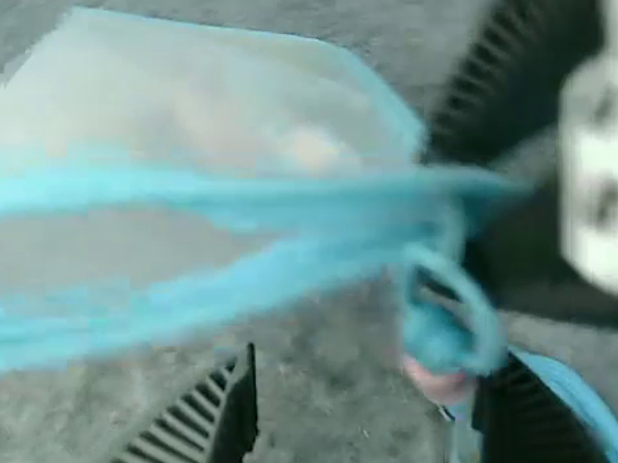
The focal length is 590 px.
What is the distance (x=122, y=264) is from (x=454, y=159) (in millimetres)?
151

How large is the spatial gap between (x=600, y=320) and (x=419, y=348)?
4.1cm

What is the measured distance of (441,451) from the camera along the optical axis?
0.178 metres

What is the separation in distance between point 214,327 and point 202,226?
0.044 meters

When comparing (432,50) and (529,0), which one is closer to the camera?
(529,0)

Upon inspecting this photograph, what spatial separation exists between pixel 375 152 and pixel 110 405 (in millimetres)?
133

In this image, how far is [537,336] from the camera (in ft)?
0.620

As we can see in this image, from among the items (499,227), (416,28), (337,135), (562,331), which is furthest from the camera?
(416,28)

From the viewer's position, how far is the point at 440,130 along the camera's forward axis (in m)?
0.132

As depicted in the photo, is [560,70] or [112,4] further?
[112,4]

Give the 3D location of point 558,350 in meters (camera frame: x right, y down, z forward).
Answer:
(0.079, 0.038, 0.186)

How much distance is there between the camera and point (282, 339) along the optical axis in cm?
20.6

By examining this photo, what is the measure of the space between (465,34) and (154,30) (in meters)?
0.149

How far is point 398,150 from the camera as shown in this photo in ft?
0.740

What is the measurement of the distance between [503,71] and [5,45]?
0.957ft

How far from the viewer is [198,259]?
22.9 centimetres

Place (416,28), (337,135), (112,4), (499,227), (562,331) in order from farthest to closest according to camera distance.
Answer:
(112,4) → (416,28) → (337,135) → (562,331) → (499,227)

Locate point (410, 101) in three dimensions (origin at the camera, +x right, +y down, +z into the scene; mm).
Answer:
(41, -53, 244)

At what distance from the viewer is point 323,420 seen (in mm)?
189

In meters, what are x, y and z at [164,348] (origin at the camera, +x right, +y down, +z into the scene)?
(-0.052, 0.042, 0.213)

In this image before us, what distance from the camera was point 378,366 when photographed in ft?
0.638

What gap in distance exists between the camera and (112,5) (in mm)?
316

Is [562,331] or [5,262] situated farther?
[5,262]
